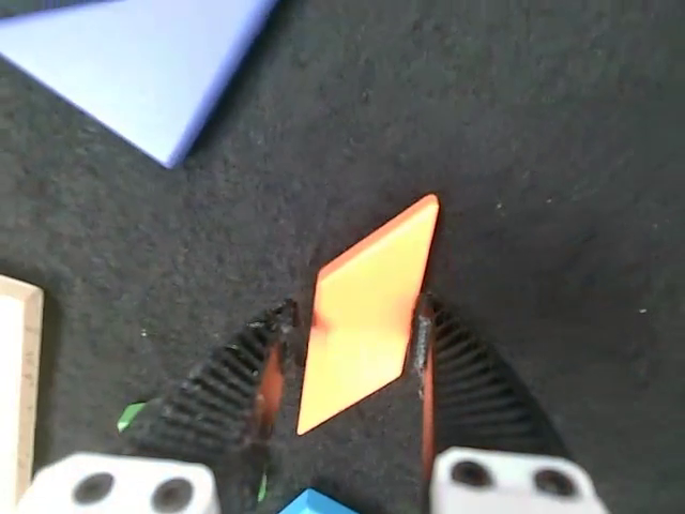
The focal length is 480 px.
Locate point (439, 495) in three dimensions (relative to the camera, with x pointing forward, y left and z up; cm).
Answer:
(7.2, -1.5, -3.6)

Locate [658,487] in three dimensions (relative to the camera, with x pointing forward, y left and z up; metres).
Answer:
(0.155, -0.103, -0.076)

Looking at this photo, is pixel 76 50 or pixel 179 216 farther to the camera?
pixel 179 216

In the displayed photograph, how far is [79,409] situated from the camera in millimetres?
146

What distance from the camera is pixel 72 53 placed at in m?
0.100

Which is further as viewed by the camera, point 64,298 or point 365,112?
point 64,298

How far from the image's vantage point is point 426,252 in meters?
0.121

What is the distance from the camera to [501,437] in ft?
0.275

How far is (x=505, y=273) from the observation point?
12.7 centimetres

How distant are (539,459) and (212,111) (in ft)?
0.314

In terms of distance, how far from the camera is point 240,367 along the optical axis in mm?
101

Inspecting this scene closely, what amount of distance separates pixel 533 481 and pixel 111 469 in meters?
0.065

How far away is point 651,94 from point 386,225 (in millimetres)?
66

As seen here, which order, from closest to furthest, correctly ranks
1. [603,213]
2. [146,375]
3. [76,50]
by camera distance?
[76,50], [603,213], [146,375]

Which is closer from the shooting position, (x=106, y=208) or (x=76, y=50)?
(x=76, y=50)

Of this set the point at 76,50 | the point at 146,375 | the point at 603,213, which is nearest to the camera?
the point at 76,50

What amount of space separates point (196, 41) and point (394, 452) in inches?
4.95

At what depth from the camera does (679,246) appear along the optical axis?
0.123 meters

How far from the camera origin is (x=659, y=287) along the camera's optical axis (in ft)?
0.419

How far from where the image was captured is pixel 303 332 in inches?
5.24

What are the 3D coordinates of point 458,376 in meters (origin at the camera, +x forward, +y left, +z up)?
(0.099, -0.025, -0.026)

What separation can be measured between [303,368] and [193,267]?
0.139 ft

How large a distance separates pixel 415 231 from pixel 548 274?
0.127 feet
